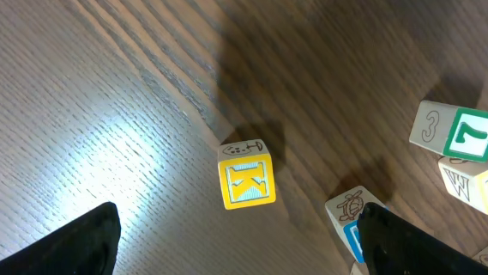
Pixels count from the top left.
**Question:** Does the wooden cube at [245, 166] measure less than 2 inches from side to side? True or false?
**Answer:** True.

